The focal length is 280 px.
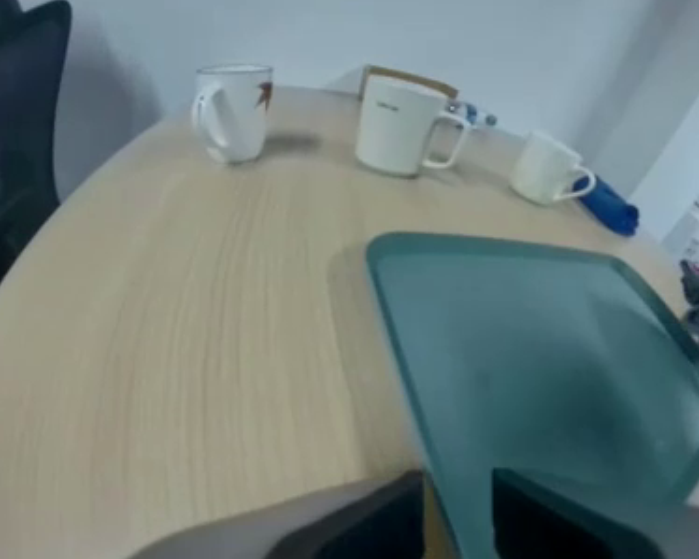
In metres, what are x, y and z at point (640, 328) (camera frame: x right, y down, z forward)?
(0.285, 0.036, 0.182)

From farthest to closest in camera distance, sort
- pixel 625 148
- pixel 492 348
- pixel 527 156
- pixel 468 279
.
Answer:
pixel 625 148
pixel 527 156
pixel 468 279
pixel 492 348

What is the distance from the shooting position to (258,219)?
0.780 feet

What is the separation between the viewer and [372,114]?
29.5 cm

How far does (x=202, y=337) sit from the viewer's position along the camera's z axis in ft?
0.498

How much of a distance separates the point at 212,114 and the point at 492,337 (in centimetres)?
31.9

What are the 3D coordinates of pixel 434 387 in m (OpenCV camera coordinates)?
(0.043, 0.056, 0.135)

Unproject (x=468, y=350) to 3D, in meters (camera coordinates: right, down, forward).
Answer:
(0.069, 0.042, 0.153)

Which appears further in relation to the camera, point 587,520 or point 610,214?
point 610,214

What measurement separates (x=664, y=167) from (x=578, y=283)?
40.36 inches

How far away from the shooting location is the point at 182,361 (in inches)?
5.50

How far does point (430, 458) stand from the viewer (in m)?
0.103

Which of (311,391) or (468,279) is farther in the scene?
(468,279)

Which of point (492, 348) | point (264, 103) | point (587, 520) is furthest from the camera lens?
point (264, 103)

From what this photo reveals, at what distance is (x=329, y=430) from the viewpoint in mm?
118

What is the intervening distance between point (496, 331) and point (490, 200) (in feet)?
0.763

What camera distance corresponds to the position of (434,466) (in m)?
0.101

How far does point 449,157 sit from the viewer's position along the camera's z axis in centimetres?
43.0

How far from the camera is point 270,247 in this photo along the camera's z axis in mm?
212

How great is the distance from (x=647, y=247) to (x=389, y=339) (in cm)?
59.9

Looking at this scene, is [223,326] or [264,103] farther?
[264,103]

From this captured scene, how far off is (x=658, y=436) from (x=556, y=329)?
0.387 ft

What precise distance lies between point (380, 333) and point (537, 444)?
0.361 ft
